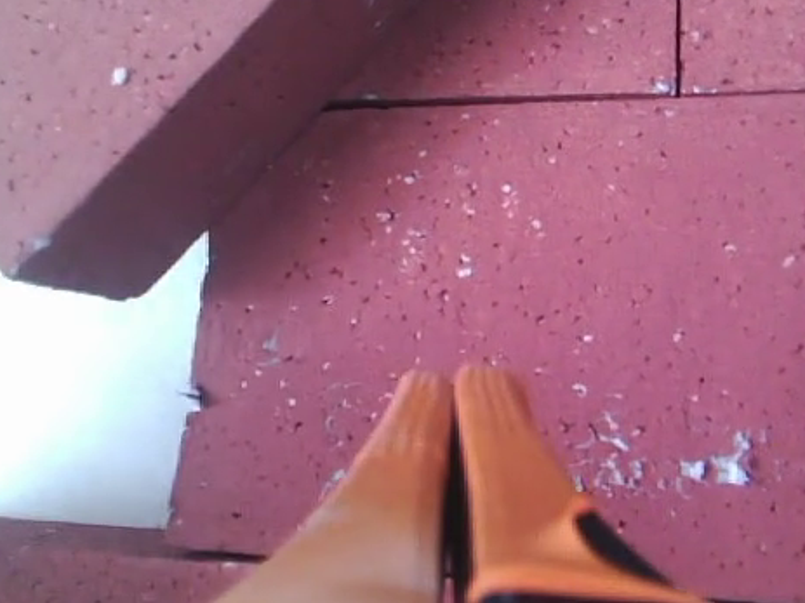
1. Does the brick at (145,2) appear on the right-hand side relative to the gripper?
no
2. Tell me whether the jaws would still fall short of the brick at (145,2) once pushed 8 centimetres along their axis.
yes
